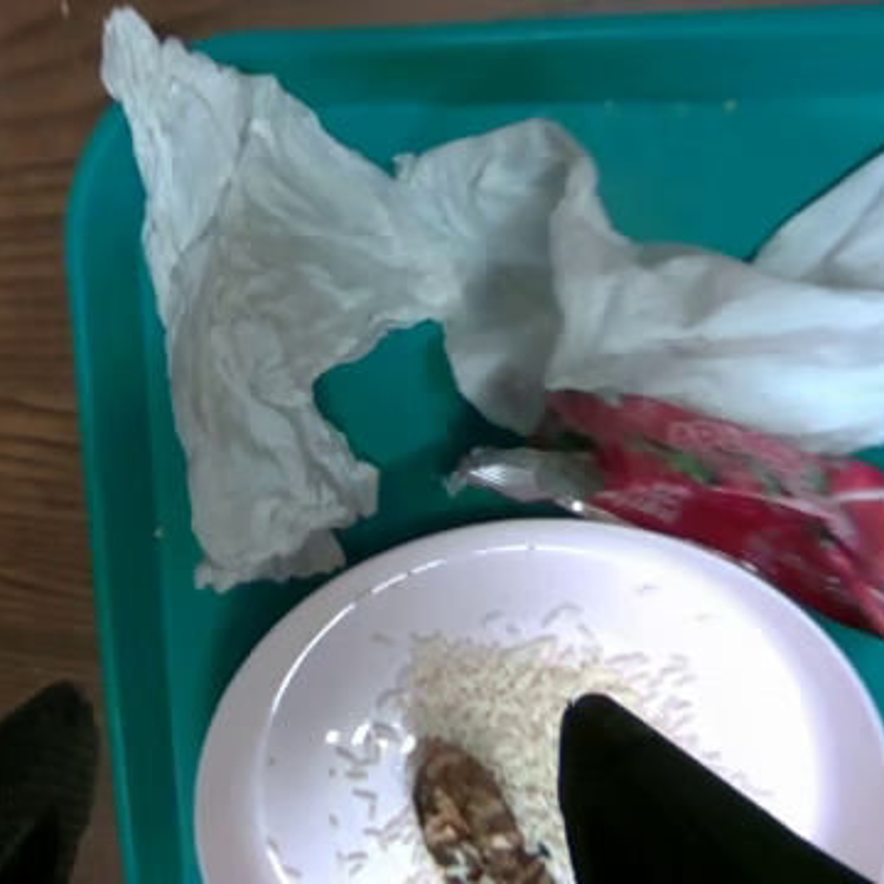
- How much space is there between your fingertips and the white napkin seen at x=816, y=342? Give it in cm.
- I'd put it at 12.4 cm.
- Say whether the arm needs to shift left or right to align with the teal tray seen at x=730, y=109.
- Right, as far as I can tell.
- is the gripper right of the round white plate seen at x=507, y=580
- no
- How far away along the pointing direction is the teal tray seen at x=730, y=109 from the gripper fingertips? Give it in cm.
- About 13.6 cm, forward only.
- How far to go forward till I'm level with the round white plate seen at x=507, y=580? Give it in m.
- It's 0.105 m.
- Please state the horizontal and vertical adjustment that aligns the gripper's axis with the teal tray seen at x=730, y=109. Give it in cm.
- To line the gripper up with the teal tray seen at x=730, y=109 in its own frame, it should move 9.6 cm to the right and 6.1 cm up.
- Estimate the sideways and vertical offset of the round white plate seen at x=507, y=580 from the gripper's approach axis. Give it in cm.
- Go 4.8 cm to the right and 5.4 cm down.
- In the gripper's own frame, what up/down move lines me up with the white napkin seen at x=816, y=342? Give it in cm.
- In the gripper's frame, the vertical correction needed to align with the white napkin seen at x=816, y=342 is 2.2 cm up.
